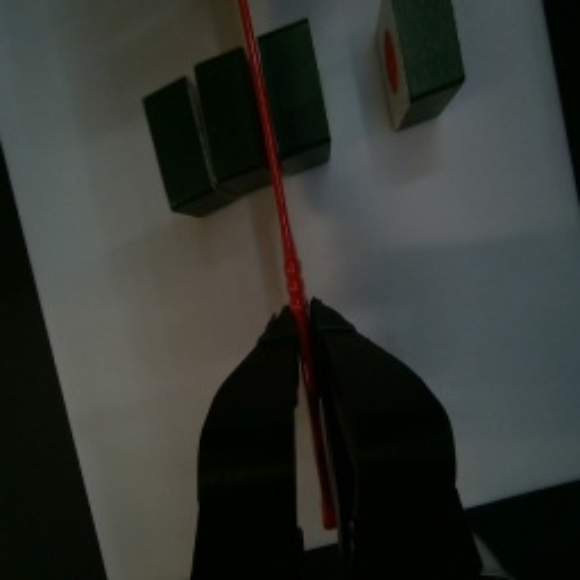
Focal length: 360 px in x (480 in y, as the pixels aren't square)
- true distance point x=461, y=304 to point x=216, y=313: 119 millimeters
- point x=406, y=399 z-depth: 79 millimeters
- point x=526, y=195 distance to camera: 161 millimeters
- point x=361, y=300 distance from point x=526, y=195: 83 millimeters
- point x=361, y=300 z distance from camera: 171 millimeters
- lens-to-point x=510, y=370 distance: 167 millimeters
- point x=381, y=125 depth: 164 millimeters
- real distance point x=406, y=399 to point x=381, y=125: 115 millimeters
